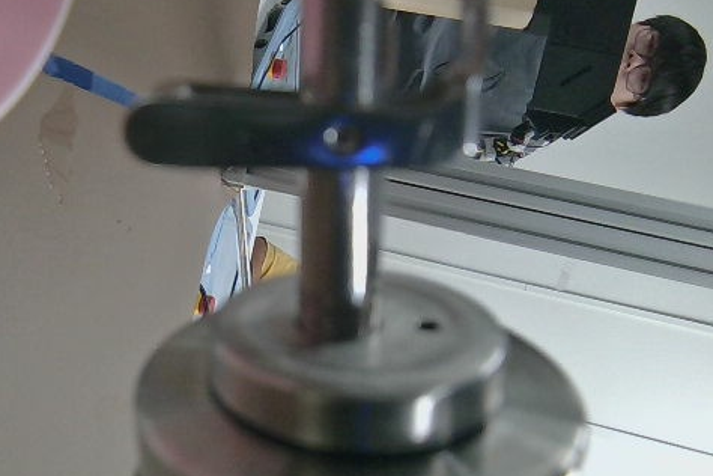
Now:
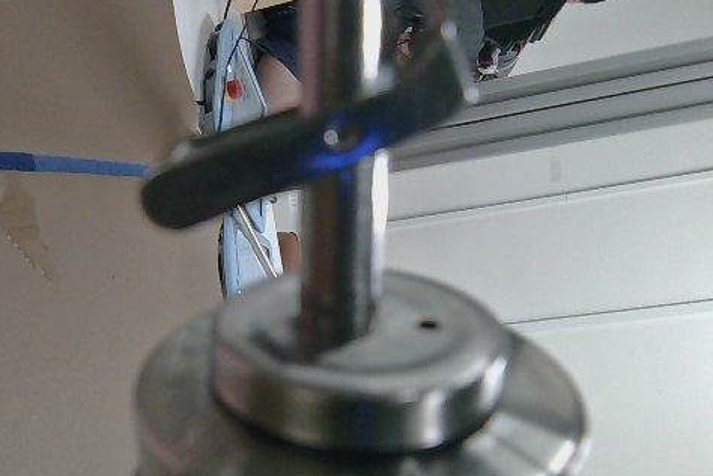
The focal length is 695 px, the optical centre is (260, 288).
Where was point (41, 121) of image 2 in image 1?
[113, 41]
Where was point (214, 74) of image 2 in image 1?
[265, 46]
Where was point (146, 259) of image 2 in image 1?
[152, 214]
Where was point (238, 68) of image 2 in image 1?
[288, 50]
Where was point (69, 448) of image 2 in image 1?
[18, 382]
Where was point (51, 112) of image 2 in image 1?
[125, 36]
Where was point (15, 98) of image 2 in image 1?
[99, 9]
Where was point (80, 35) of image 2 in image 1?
out of view
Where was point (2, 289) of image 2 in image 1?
[15, 203]
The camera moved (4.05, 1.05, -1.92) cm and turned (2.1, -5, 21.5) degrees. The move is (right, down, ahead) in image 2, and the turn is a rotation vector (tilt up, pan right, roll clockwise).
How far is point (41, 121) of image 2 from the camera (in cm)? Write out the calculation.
Same point in image 1: (113, 41)
Lens distortion: small
With the camera's turn undone = (113, 41) rotated by (-2.1, 5, -21.5) degrees = (102, 131)
Parallax in x = 102 − 41 = 61 px
Pixels from centre = 102 − 260 = -158 px
Depth = (focal length × move right − pixels from centre × move ahead) / parallax = (695 × 4.05 − (-158) × (-1.92)) / 61 = (2814.75 − 303.36) / 61 = 2511.39 / 61 = 41.2 cm
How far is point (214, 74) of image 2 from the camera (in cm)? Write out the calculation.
Same point in image 1: (265, 46)
Lens distortion: small
With the camera's turn undone = (265, 46) rotated by (-2.1, 5, -21.5) degrees = (241, 78)
Parallax in x = 241 − 214 = 27 px
Pixels from centre = 241 − 260 = -19 px
Depth = (focal length × move right − pixels from centre × move ahead) / parallax = (695 × 4.05 − (-19) × (-1.92)) / 27 = (2814.75 − 36.48) / 27 = 2778.27 / 27 = 102.9 cm
